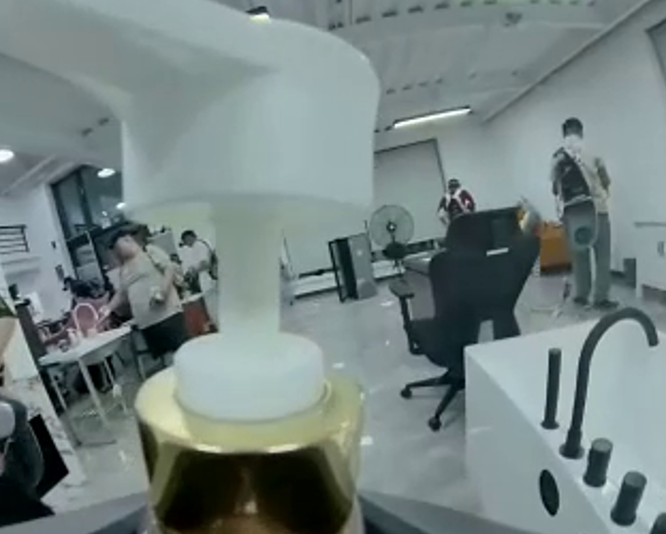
How far is the spot at pixel 427,82 from where the picture was taken (metres)?
4.41m
Depth to the spot at pixel 391,163, please. (Unit: metres)
5.95m
Is the spot at pixel 398,154 farther from the camera than the spot at pixel 13,415, or is it the other way around?
The spot at pixel 398,154
Okay, the spot at pixel 299,325 versus the spot at pixel 99,353: which one's closer to the camera?
The spot at pixel 99,353
In this picture, how far from the camera is the spot at pixel 372,332 (metres)?
3.48m
Compute the norm of the vector from the spot at pixel 372,332 to the spot at pixel 13,415. (Unit: metres)
3.47m
Can you estimate how far the spot at pixel 99,353 is from the spot at pixel 299,325 (metres)?
2.72m
